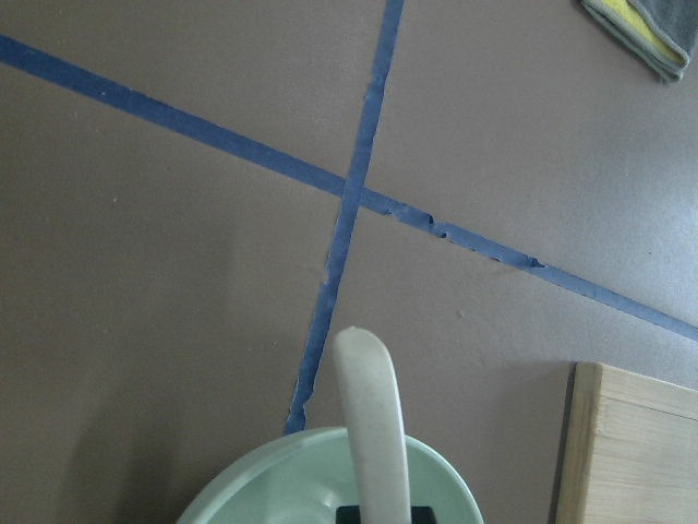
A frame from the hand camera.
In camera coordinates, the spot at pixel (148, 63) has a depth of 20.6 cm.
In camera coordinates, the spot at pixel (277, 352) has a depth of 22.4 cm.
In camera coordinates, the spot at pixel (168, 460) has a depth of 20.0 cm.
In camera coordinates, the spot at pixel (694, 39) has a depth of 37.8 cm.
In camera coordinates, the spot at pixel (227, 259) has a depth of 21.6 cm.
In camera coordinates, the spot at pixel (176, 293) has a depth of 20.5 cm.
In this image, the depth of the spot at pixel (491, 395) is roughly 28.1 cm.
